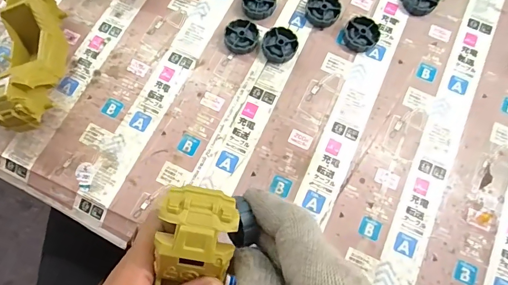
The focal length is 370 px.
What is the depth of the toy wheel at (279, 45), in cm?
41.0
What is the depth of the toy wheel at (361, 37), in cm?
41.4
